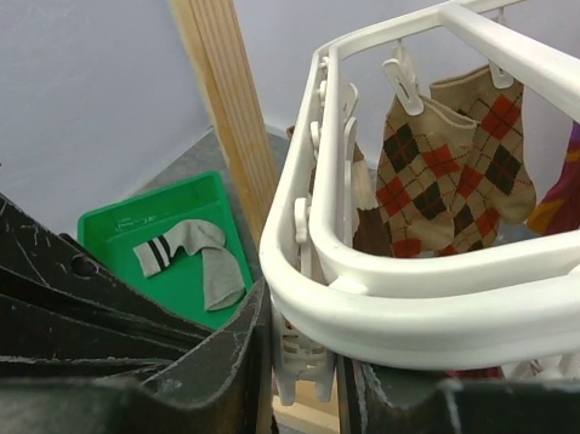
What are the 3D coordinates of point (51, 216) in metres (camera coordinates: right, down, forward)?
(-0.438, -0.001, 0.890)

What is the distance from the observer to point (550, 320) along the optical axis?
7.9 cm

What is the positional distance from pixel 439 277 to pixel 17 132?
2.809 ft

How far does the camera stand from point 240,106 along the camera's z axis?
364mm

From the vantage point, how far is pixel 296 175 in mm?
161

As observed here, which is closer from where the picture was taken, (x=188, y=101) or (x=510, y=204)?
(x=510, y=204)

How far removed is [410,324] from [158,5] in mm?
950

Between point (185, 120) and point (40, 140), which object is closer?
point (40, 140)

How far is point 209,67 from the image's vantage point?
0.327m

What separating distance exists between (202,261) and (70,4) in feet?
1.522

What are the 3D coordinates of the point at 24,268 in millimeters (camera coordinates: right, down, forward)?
(-86, 17, 157)

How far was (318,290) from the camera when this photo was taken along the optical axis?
96mm

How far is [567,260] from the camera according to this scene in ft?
0.278

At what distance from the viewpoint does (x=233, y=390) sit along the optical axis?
75 mm

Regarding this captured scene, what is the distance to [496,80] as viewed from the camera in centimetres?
36.2

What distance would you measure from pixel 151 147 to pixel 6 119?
283mm

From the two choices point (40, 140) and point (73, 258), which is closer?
point (73, 258)

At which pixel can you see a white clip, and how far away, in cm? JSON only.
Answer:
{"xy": [305, 361], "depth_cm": 12.4}
